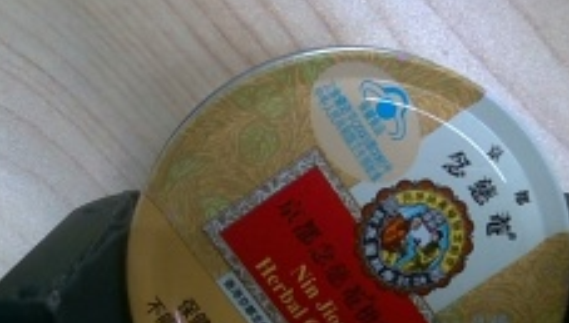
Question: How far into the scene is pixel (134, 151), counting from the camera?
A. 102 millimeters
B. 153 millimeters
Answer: A.

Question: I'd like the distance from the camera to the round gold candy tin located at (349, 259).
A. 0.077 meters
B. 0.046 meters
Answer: A.

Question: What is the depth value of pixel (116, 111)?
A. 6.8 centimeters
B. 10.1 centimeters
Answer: B.

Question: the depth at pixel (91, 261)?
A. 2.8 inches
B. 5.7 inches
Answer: A.

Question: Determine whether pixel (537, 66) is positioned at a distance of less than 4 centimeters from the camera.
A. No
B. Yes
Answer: A.

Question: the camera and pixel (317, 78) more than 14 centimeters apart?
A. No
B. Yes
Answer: A.

